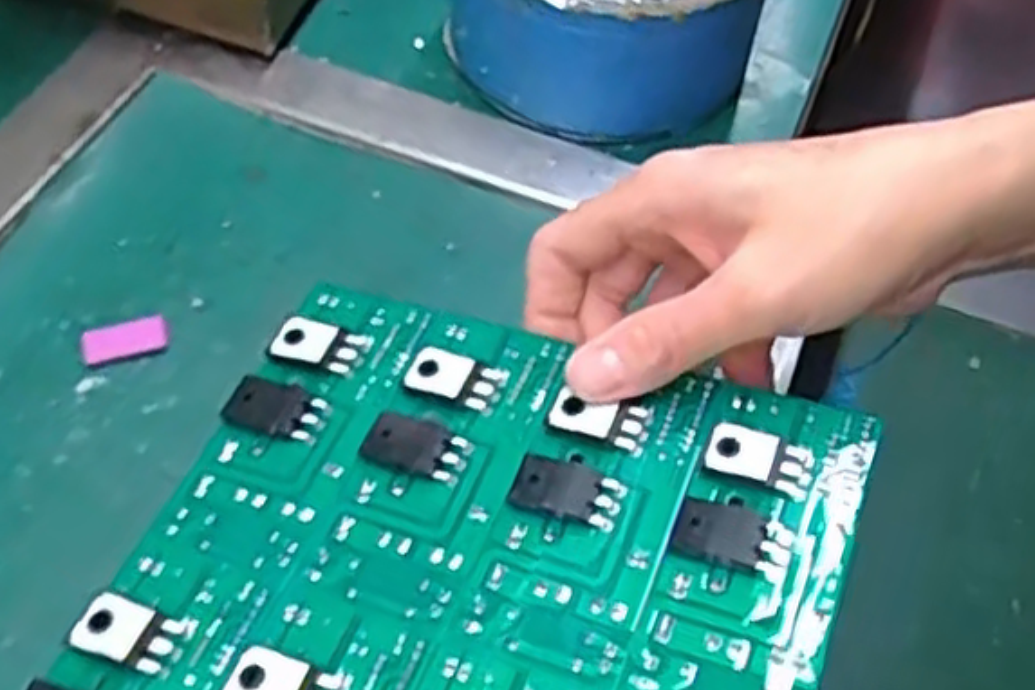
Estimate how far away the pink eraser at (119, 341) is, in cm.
36.2
